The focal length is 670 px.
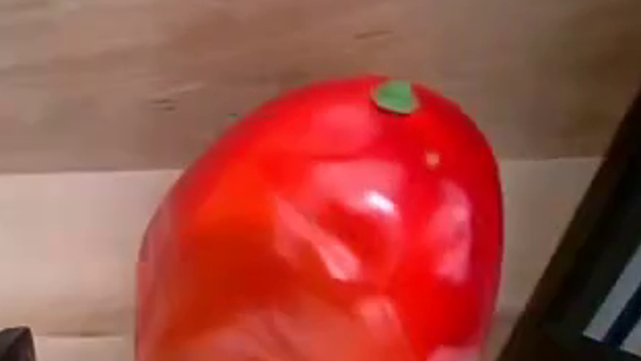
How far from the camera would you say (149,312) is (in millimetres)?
112

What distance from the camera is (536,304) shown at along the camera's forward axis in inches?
7.42

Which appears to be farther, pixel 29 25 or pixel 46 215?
pixel 46 215

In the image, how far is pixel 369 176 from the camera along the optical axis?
100mm

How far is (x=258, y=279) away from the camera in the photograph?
3.96 inches

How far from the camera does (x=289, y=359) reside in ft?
0.34

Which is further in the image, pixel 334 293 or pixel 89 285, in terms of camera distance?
pixel 89 285

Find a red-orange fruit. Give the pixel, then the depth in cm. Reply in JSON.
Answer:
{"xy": [316, 298], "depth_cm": 10.0}

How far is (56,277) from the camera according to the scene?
147mm

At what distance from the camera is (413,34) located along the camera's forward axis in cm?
12.7

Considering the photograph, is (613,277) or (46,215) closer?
(46,215)

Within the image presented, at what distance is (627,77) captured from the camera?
14.4cm

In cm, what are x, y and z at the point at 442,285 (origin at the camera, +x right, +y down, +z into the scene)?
(1.8, 1.6, 10.4)

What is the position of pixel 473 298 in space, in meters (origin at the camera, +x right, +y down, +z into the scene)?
(0.024, 0.019, 0.109)

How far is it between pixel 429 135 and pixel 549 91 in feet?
0.16

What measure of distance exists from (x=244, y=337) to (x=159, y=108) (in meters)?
0.05

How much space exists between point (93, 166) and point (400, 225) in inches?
2.54

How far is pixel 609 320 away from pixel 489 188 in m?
0.08
